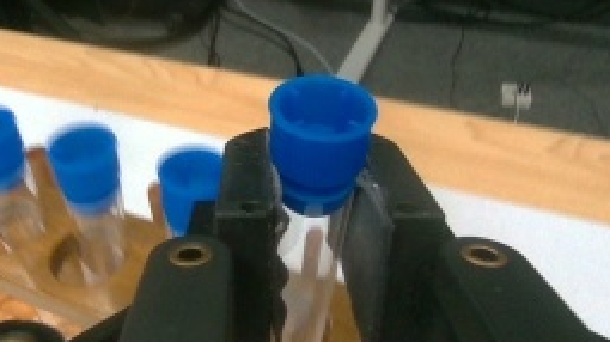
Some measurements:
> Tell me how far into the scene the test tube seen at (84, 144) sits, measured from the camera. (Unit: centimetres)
12.6
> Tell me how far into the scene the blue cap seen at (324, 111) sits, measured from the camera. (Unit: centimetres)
7.2
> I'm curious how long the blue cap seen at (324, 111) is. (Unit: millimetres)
20
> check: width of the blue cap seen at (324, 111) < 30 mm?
Yes.
